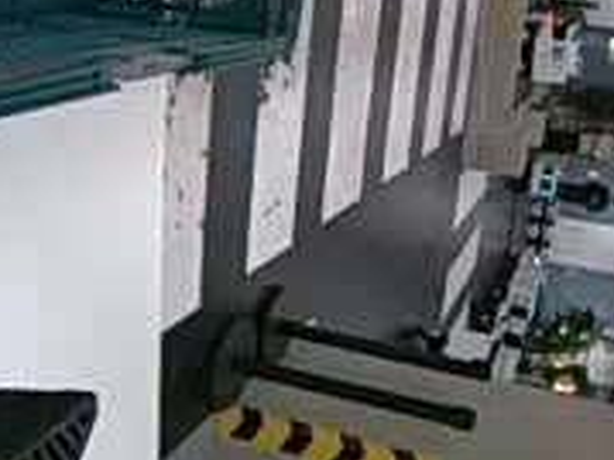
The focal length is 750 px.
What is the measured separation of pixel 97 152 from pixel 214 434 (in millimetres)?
2351

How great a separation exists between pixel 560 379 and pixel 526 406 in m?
8.29

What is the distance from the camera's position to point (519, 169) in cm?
657.4

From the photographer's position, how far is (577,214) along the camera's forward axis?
12894mm

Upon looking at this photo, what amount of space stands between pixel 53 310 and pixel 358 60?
9.840ft

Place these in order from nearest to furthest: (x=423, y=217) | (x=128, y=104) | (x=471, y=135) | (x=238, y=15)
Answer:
(x=238, y=15) → (x=128, y=104) → (x=423, y=217) → (x=471, y=135)

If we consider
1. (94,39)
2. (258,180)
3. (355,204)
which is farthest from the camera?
(355,204)

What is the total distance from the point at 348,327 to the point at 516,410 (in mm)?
1400

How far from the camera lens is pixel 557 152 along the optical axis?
41.008ft

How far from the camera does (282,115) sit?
2.75m

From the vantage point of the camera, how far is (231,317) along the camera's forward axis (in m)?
2.70

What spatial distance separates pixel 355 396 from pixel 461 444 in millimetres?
486

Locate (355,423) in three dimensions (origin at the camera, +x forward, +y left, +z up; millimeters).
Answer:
(2749, -181, -698)

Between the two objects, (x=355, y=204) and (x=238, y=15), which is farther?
(x=355, y=204)

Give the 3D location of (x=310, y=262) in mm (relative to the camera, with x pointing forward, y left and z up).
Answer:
(3388, -24, -142)

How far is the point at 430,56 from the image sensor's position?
4.70m

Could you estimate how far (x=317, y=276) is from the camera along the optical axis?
137.79 inches

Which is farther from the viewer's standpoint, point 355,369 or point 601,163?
point 601,163

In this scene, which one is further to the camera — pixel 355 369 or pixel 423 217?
pixel 423 217

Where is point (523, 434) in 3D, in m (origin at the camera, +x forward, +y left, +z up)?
(2.771, -0.810, -0.761)

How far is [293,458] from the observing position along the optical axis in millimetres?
2699

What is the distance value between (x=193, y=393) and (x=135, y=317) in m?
1.97

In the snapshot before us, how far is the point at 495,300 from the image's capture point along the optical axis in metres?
10.42
